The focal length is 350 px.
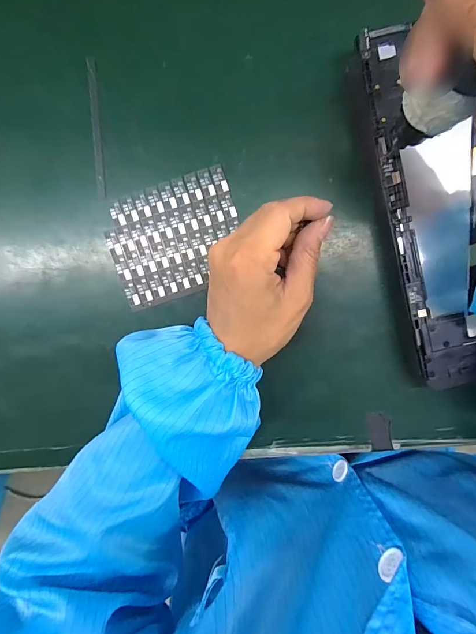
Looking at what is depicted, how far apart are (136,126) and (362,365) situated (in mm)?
252

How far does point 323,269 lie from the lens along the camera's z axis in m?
0.267

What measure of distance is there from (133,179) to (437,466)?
1.207ft

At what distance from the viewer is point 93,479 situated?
24.3cm

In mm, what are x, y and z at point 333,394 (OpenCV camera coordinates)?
(78, 63, 282)

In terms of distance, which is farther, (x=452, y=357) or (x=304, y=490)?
(x=304, y=490)

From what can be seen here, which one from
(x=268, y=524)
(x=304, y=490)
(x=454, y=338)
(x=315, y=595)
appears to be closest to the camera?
(x=315, y=595)

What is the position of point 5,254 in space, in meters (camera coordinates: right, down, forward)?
(-0.177, -0.049, 0.284)

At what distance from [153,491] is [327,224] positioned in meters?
0.209

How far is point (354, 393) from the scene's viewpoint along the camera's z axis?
0.916 ft

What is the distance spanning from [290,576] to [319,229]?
238mm

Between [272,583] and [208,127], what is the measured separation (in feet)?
1.056

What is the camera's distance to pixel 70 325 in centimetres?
28.6

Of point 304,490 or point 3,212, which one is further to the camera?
point 304,490

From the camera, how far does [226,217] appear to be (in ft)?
0.876

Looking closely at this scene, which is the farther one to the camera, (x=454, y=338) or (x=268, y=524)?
(x=268, y=524)

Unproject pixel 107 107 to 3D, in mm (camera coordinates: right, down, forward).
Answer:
(-96, -156, 265)

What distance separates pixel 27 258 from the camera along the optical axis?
0.925 ft

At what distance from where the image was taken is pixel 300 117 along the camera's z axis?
259 mm

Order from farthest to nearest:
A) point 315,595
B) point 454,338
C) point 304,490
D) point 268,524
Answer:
point 304,490
point 268,524
point 454,338
point 315,595

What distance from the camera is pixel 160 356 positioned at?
0.773ft

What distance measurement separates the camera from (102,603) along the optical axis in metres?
0.220

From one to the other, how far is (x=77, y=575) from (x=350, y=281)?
10.75 inches
